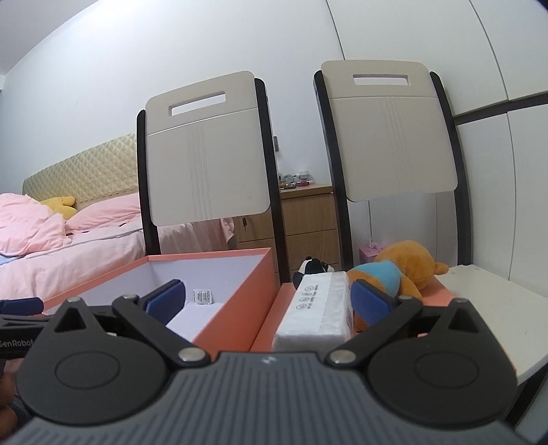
more remote of the pink lid at (265, 329) and the box at (240, 301) ... the pink lid
more remote of the white tissue pack at (319, 310) and the sachet at (203, 296) ... the sachet
more remote of the surface at (385, 34) and the surface at (137, 200) ... the surface at (137, 200)
